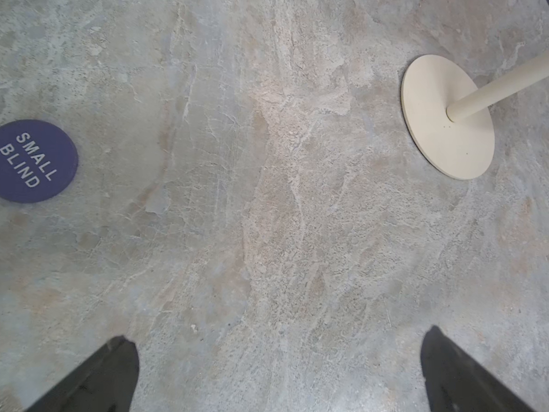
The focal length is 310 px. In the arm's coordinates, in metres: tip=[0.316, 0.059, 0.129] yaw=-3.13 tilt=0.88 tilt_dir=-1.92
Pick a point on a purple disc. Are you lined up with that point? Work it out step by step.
Purple disc: at (27, 161)
Going straight down, the gripper lands at: (211, 314)
Error right in the picture ≈ -0.113 m
Error up in the picture ≈ 0.081 m
Picture right, in the arm's axes = (cos(yaw), sin(yaw)) = (cos(-3.13), sin(-3.13)) = (-1.000, -0.012)
Picture up, in the arm's axes = (-sin(yaw), cos(yaw)) = (0.012, -1.000)
Move = error right · picture right + error up · picture up = -0.113 · (-1.000, -0.012) + 0.081 · (0.012, -1.000) = (0.114, -0.080) m
Goal = tip + move = (0.316, 0.059) + (0.114, -0.080) = (0.430, -0.021) m
Length of the move = √(0.114² + (-0.080)²) = 0.139 m
Lined up (within 0.02 m)? 0.139 ≥ 0.02, so no
